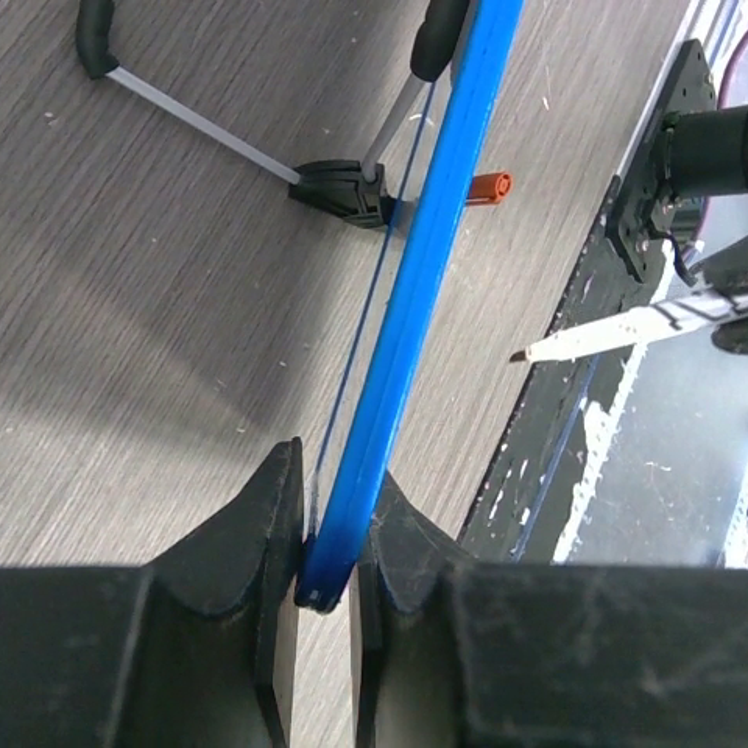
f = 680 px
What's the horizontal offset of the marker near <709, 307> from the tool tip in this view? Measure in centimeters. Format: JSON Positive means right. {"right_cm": 9.9}
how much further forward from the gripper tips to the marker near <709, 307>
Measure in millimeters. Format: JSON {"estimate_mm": 41}
